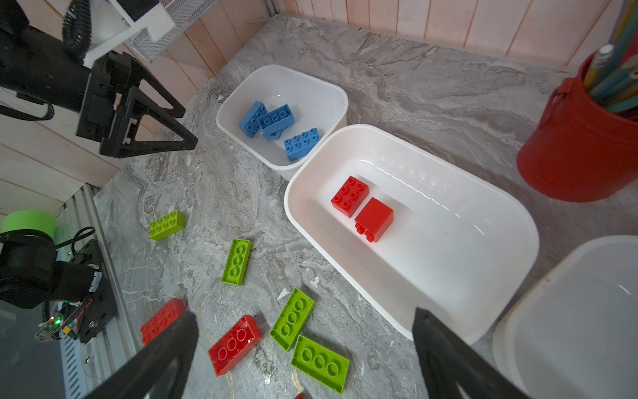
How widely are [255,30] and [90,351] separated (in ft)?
2.66

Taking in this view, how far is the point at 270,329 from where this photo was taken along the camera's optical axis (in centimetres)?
30.1

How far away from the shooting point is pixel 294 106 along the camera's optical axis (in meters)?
0.47

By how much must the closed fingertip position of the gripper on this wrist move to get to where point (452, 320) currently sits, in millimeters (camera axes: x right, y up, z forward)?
(154, -71, 141)

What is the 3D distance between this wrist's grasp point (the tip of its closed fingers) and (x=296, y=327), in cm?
21.5

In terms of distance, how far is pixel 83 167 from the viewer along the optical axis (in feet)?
1.91

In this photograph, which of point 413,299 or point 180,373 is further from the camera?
point 413,299

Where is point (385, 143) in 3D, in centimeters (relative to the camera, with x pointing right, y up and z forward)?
(10.8, 6.9, 30.8)

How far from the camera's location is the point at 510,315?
181 millimetres

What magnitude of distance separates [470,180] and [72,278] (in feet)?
2.05

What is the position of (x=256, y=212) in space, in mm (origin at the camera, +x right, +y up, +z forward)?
(-90, -26, 392)

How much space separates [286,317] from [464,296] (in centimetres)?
20.8

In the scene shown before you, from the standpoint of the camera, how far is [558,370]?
0.664ft

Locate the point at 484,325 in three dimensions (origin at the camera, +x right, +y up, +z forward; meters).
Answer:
(0.144, -0.098, 0.181)

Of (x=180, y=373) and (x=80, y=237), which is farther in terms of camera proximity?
(x=80, y=237)

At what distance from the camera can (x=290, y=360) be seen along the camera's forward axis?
0.28 m

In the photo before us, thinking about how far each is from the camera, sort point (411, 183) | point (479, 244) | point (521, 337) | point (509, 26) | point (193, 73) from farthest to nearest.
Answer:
point (193, 73), point (509, 26), point (411, 183), point (479, 244), point (521, 337)

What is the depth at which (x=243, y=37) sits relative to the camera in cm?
67.3

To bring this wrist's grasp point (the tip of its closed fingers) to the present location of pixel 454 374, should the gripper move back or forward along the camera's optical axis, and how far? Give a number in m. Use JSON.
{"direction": "back", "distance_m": 0.023}

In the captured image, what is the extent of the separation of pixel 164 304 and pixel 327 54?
57.1 centimetres

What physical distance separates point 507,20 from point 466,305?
0.40 metres

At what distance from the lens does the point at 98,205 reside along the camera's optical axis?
0.56 m

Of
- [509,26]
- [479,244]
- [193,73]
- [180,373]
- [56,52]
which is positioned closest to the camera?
[180,373]

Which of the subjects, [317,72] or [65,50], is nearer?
[65,50]

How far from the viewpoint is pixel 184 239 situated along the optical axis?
16.56 inches

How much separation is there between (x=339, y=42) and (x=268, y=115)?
25.1cm

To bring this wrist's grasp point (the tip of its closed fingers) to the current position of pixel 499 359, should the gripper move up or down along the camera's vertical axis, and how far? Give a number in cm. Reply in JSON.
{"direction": "down", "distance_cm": 8.0}
